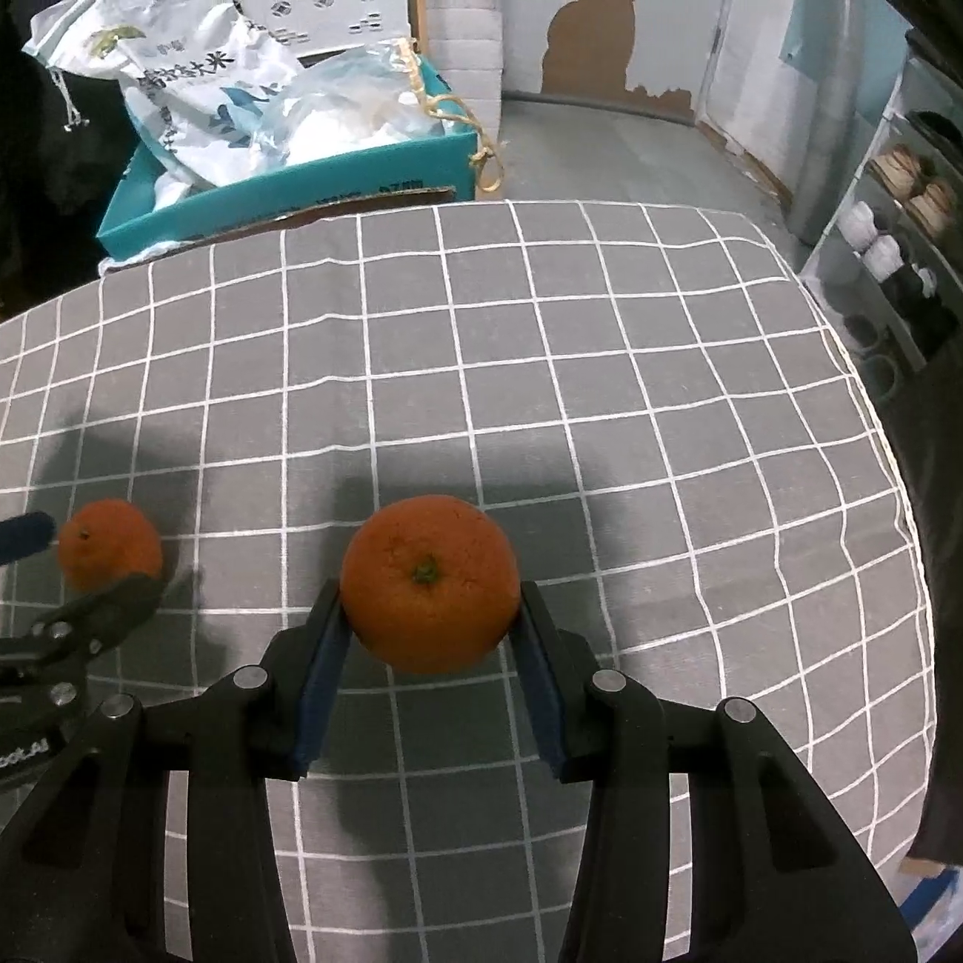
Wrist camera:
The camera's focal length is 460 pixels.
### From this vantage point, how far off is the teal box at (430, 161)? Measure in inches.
12.3

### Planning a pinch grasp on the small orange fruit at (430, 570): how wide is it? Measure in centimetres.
3.9

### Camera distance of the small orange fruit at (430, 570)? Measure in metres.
0.093

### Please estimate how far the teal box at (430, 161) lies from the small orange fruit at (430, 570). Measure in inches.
14.0

